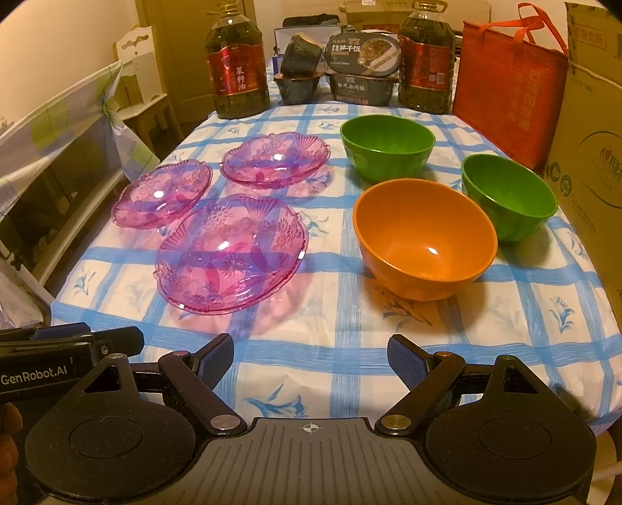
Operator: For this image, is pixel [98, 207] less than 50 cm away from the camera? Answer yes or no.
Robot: No.
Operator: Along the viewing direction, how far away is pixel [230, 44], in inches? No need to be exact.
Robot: ~22 in.
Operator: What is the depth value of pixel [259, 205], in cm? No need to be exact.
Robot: ~37 cm.
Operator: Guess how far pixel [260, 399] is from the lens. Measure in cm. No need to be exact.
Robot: ~25 cm.
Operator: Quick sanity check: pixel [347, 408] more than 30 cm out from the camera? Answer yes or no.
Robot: No.
